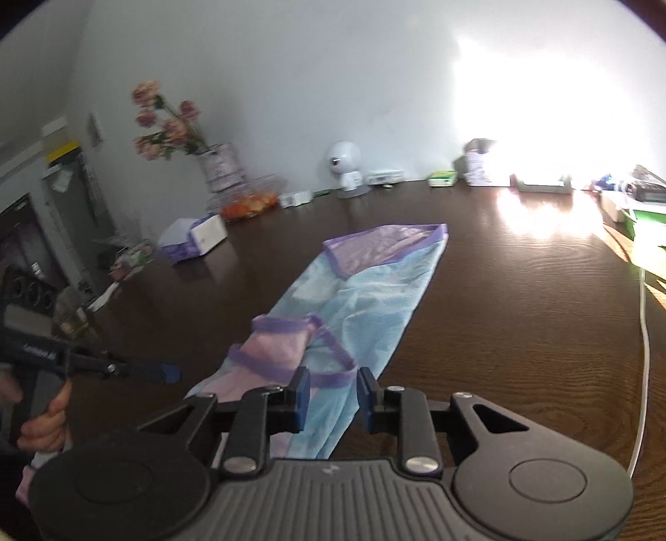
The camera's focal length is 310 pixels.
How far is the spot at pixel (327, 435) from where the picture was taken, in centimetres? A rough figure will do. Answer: Approximately 19 cm.
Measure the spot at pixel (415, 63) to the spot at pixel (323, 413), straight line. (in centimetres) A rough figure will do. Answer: Approximately 66 cm.
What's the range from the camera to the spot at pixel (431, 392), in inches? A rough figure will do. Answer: Approximately 8 in.
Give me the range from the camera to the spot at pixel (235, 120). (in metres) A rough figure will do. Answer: Approximately 0.85 m.
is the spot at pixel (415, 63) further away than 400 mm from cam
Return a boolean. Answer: True
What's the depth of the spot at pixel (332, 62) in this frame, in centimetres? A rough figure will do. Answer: Approximately 57 cm.
